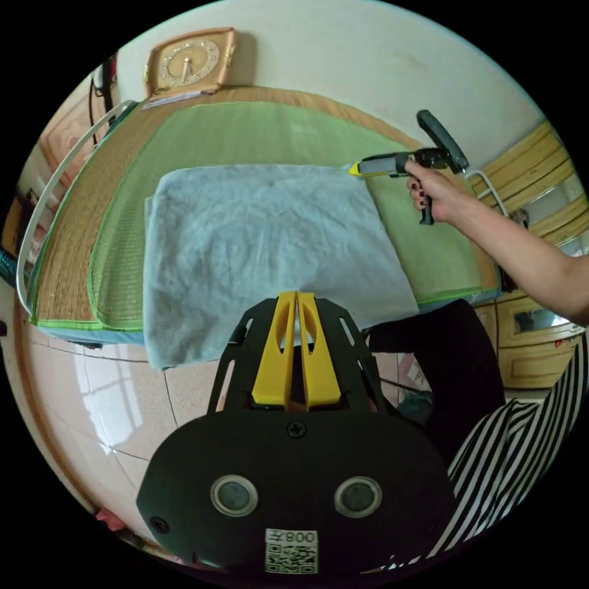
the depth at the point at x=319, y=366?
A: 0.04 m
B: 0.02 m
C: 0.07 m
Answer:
C: 0.07 m
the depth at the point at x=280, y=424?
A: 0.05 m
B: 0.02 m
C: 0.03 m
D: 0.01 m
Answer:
A: 0.05 m
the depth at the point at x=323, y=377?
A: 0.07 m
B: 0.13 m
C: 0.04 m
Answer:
A: 0.07 m
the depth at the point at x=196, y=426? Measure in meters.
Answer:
0.04 m
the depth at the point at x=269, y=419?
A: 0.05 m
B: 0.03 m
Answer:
A: 0.05 m
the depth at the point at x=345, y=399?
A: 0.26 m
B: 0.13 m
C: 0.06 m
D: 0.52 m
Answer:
C: 0.06 m
